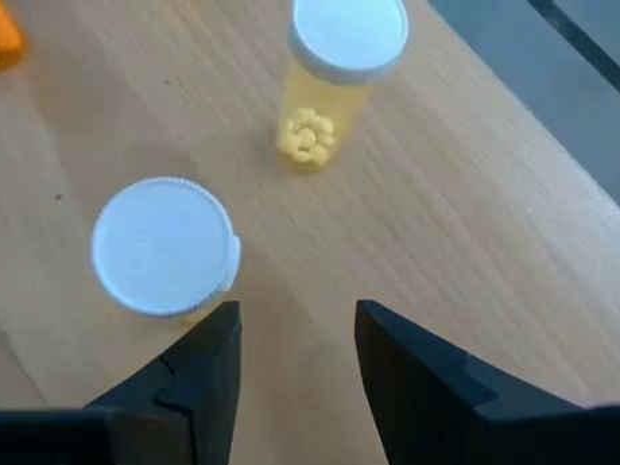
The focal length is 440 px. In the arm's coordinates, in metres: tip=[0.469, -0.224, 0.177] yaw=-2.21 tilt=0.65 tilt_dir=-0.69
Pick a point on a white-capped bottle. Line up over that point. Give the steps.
White-capped bottle: pixel (165, 248)
Going straight down, the gripper lands at: (291, 329)
Error right in the picture ~ -0.030 m
Error up in the picture ~ 0.009 m
Picture right, in the arm's axes = (cos(yaw), sin(yaw)) = (cos(-2.21), sin(-2.21)) = (-0.597, -0.803)
Picture up, in the arm's axes = (-sin(yaw), cos(yaw)) = (0.803, -0.597)
Move = error right * picture right + error up * picture up = -0.030 * (-0.597, -0.803) + 0.009 * (0.803, -0.597) = (0.025, 0.019) m
Target = tip + move = (0.469, -0.224) + (0.025, 0.019) = (0.494, -0.205) m
Distance to move = sqrt(0.025**2 + 0.019**2) = 0.031 m
Lined up before moving (within 0.02 m)? 0.031 >= 0.02, so no
